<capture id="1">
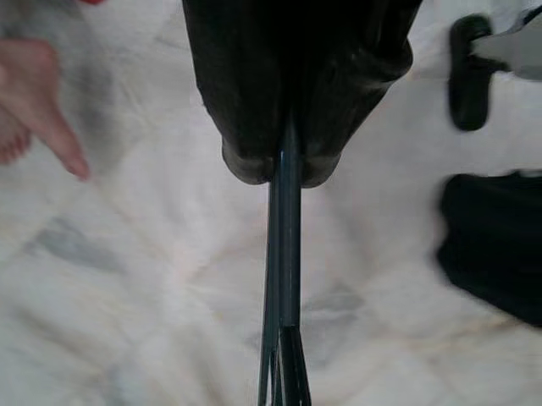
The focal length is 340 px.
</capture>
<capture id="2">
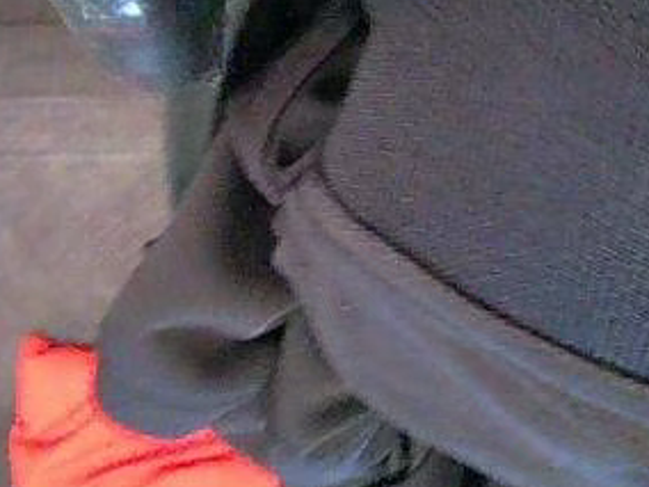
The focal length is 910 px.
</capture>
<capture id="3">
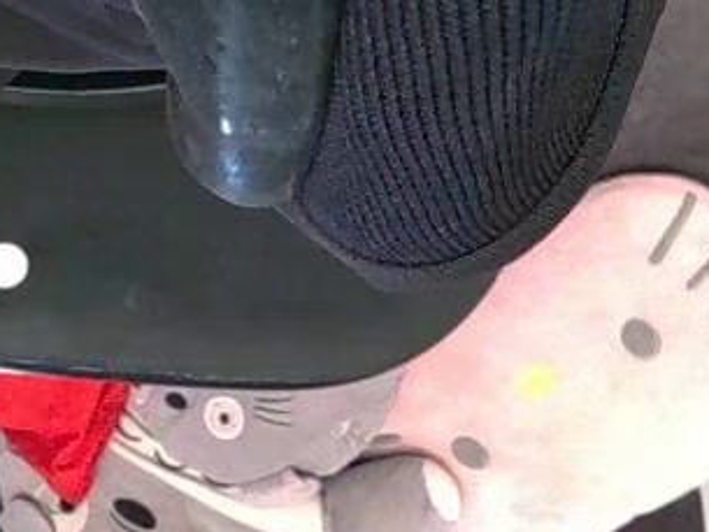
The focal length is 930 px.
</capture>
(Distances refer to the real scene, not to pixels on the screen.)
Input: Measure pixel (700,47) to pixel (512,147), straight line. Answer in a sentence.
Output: Pixel (700,47) and pixel (512,147) sit about 771mm from each other.
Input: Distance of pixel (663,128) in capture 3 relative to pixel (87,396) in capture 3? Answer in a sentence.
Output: Pixel (87,396) in capture 3 and pixel (663,128) in capture 3 are 552mm apart.
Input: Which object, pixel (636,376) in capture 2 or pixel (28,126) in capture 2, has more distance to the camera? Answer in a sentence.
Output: Between pixel (636,376) in capture 2 and pixel (28,126) in capture 2, the object deeper in the scene is pixel (28,126) in capture 2.
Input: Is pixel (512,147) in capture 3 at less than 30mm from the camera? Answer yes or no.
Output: No
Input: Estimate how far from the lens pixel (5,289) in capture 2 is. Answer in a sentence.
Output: Pixel (5,289) in capture 2 is at a depth of 678mm.
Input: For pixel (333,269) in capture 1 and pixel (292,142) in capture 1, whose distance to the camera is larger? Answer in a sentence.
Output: Comparing pixel (333,269) in capture 1 with pixel (292,142) in capture 1, the object at greater depth is pixel (333,269) in capture 1.
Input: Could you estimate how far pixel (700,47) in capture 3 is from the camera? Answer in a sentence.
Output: The camera is separated from pixel (700,47) in capture 3 by 776mm.
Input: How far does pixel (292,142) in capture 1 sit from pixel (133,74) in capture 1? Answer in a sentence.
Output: In the real scene, pixel (133,74) in capture 1 and pixel (292,142) in capture 1 are separated by 652mm, point to point.
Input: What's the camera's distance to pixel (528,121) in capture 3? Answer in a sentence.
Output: The camera sees pixel (528,121) in capture 3 at a depth of 72mm.
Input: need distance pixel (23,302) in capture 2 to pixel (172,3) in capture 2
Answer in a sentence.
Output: From pixel (23,302) in capture 2 to pixel (172,3) in capture 2 it is 644mm.
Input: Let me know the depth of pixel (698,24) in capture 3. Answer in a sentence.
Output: Pixel (698,24) in capture 3 sits 771mm from the camera.
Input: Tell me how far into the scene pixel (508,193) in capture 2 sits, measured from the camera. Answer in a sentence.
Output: The range from the camera to pixel (508,193) in capture 2 is 89mm.
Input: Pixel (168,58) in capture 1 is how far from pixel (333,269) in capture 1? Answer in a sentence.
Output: Pixel (168,58) in capture 1 lies at a distance from pixel (333,269) in capture 1 of about 500mm.
